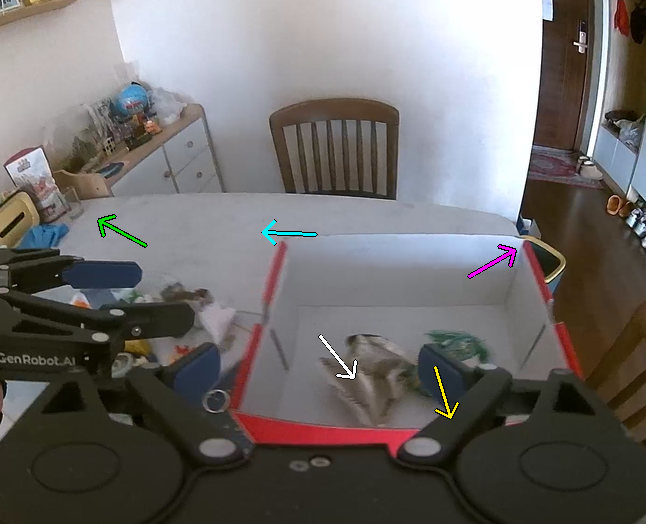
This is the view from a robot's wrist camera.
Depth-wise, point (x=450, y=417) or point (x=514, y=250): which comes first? point (x=450, y=417)
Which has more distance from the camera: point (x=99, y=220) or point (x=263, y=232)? point (x=99, y=220)
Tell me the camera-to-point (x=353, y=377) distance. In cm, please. 31.8 centimeters
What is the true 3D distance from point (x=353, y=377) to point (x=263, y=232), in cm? 34.7 centimeters
